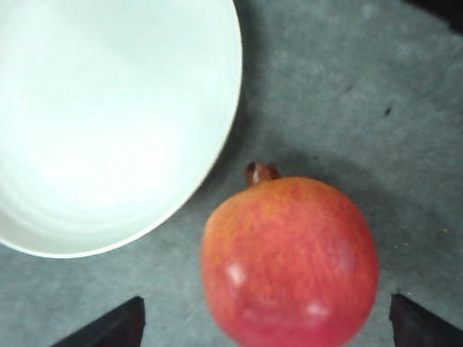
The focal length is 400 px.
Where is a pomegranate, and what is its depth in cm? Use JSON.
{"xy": [290, 266], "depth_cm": 14.5}
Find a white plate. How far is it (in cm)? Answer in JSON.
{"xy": [109, 97], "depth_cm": 24.8}
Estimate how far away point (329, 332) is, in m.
0.150
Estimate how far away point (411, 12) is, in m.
0.211
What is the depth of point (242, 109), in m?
0.230
